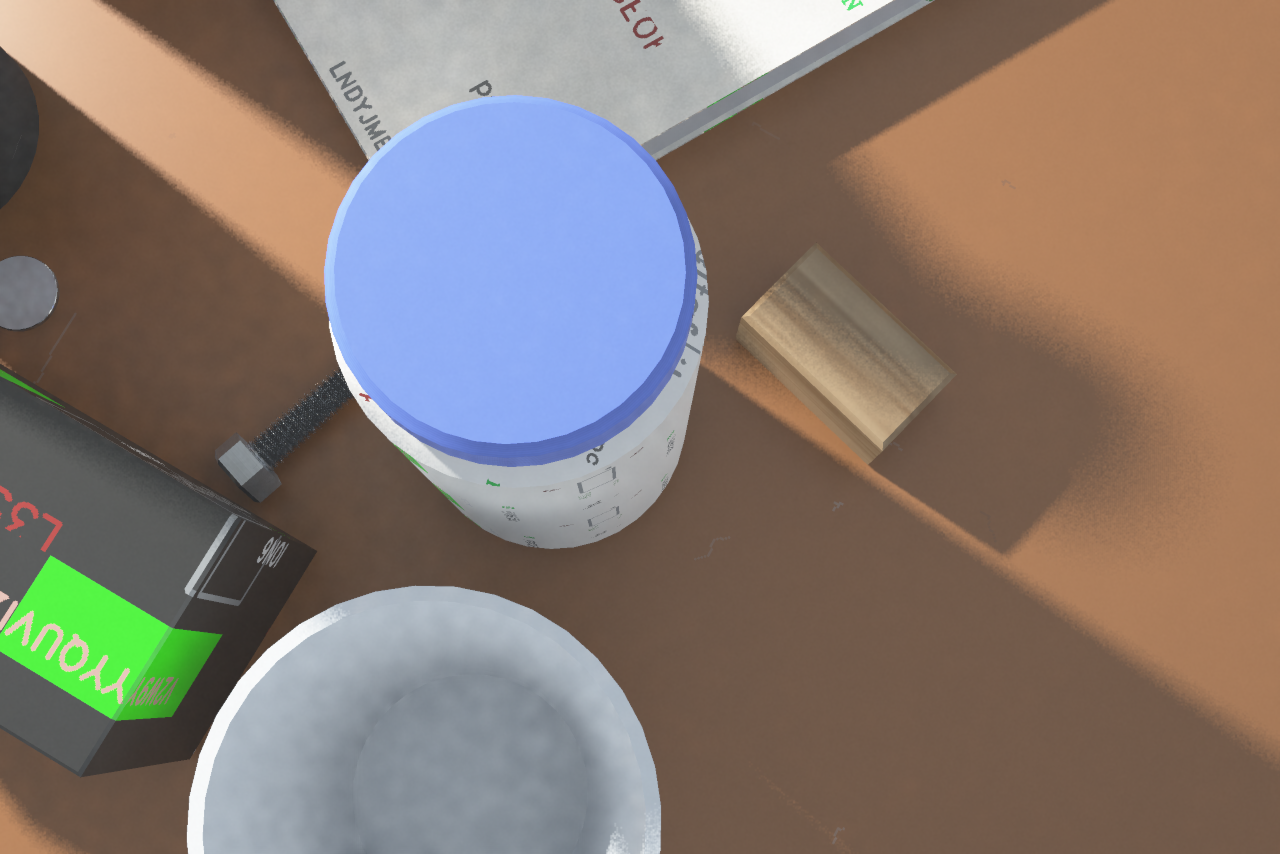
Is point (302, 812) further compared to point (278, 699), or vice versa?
point (302, 812)

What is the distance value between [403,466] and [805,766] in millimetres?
128

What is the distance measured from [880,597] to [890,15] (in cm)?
15.6

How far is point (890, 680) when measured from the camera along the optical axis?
40.4cm

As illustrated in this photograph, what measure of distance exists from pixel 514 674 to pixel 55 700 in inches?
4.28

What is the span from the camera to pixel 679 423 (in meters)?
0.319

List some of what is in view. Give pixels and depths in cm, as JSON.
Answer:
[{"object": "block", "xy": [842, 353], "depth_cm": 39.0}, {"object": "bolt", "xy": [281, 439], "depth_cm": 40.2}]

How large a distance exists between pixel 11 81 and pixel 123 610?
162 millimetres

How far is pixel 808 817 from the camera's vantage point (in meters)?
0.399

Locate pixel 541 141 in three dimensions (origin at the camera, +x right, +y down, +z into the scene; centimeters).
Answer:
(-1.7, -4.8, 26.8)

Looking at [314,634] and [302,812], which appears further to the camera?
[302,812]

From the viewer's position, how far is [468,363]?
26.2cm

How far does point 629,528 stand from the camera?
0.410m

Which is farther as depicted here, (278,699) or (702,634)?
(702,634)

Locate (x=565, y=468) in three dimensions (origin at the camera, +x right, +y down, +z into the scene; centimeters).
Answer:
(-1.3, 0.7, 27.7)

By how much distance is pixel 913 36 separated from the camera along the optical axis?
43.2 centimetres

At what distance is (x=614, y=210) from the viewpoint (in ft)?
0.873

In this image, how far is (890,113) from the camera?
0.428 meters
